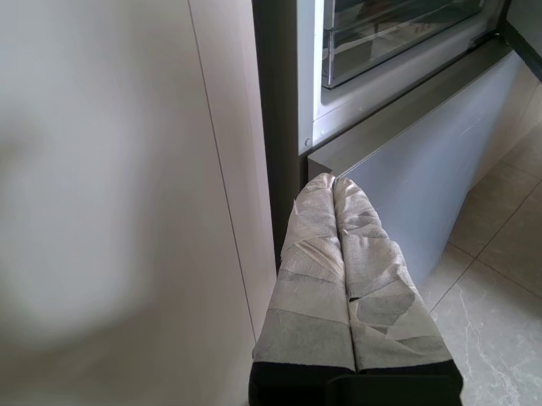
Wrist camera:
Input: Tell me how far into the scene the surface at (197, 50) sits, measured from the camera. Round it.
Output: about 33 centimeters
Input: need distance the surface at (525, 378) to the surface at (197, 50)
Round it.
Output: about 120 centimeters
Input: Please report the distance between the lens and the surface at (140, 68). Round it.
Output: about 31 centimeters
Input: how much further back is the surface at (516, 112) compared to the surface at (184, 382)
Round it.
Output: about 69 centimeters
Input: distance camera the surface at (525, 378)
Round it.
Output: about 101 centimeters
